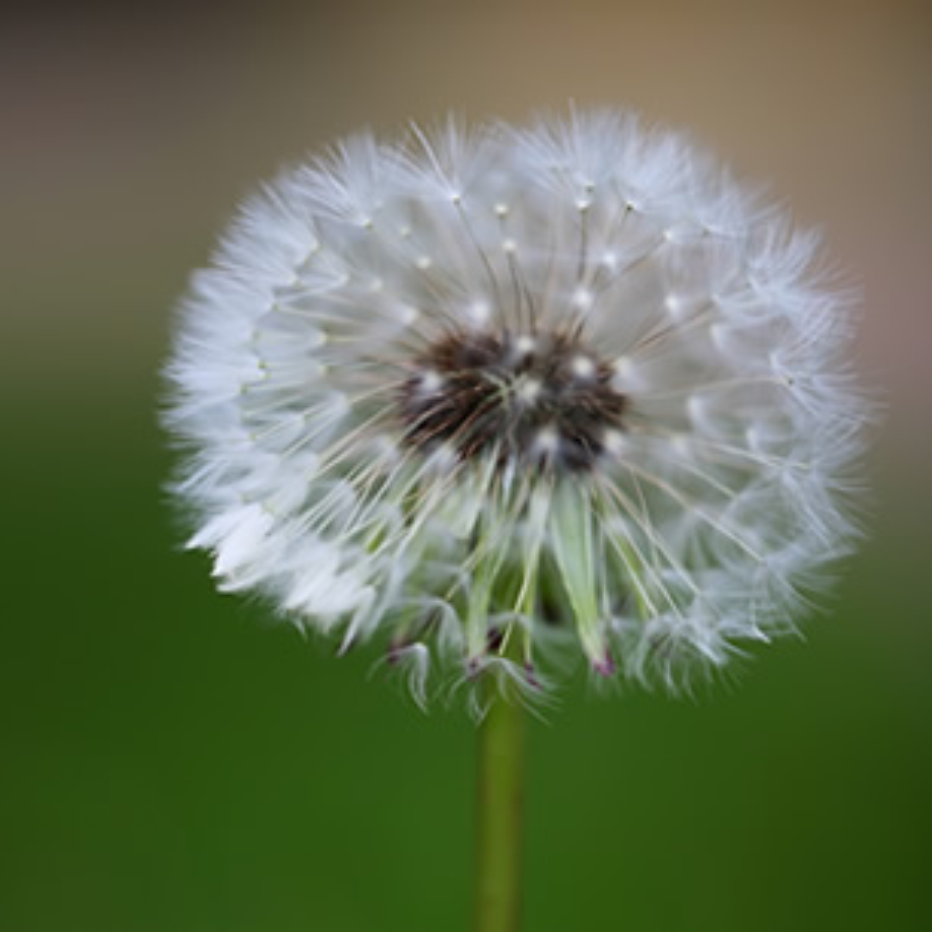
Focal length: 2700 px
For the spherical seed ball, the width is 1.8in.
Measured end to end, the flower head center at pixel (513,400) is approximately 0.6in.
